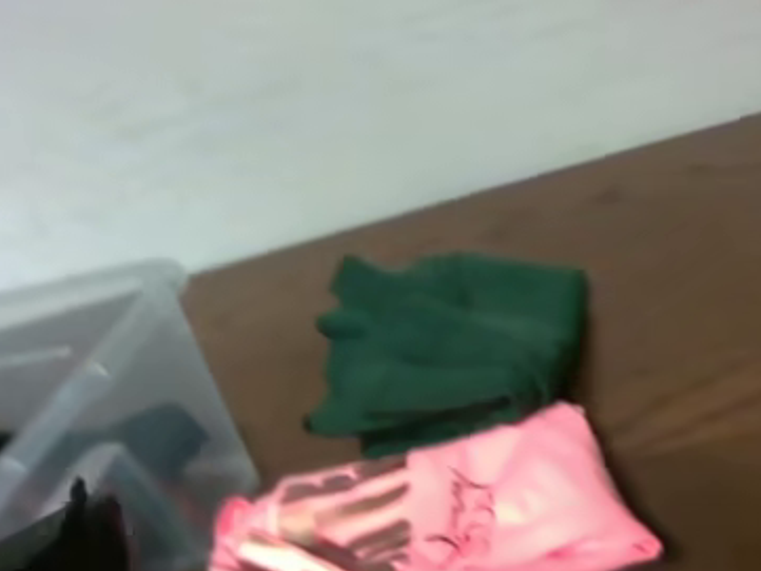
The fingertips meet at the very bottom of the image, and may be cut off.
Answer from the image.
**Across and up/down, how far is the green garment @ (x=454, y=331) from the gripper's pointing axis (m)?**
left: 0.007, down: 0.090

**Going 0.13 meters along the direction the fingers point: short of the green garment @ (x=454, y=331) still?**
Yes

